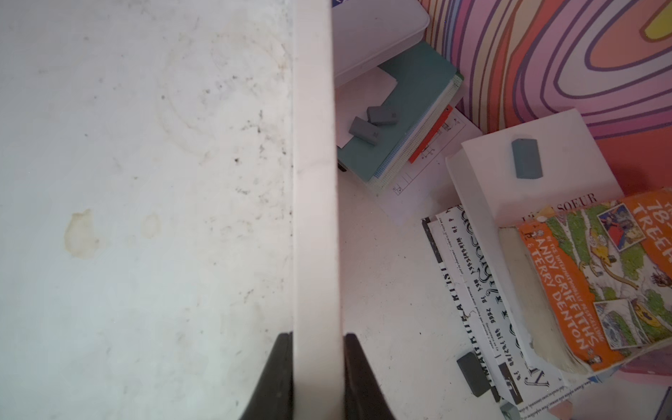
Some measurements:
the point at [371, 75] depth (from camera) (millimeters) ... 379
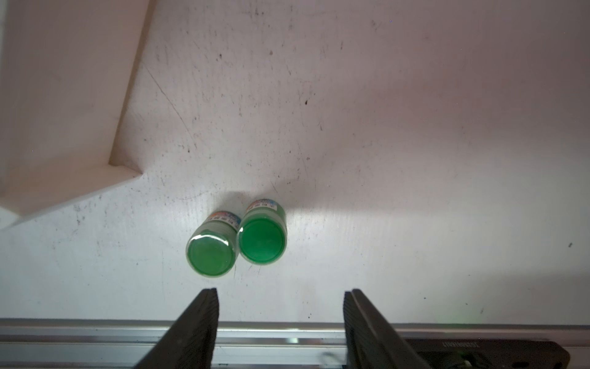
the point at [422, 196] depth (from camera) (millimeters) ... 164
